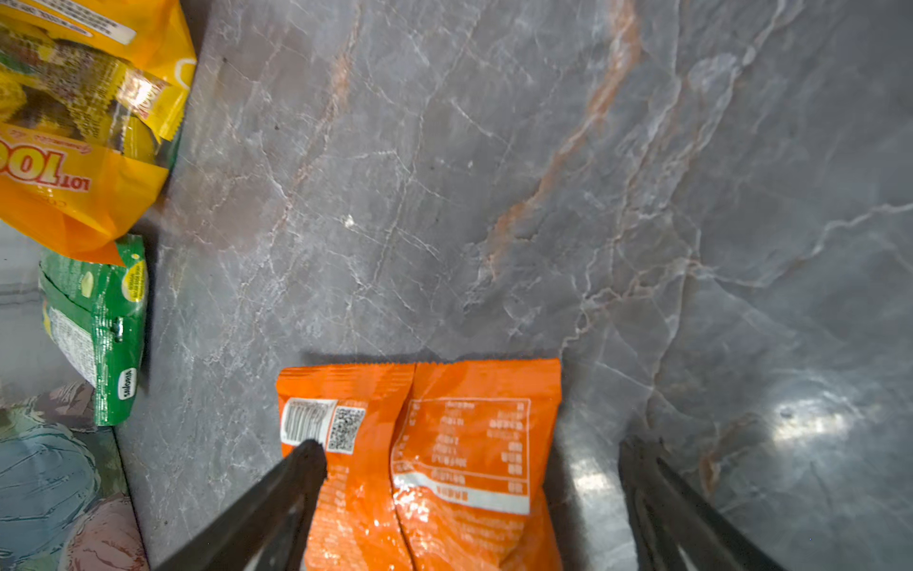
Would a sideways shift to the camera's right take the gripper away from or toward the green packet at pixel [93, 294]?
Away from
Where, right or left, would the green packet at pixel [93, 294] be in a left-right mirrored copy of the picture?
Right
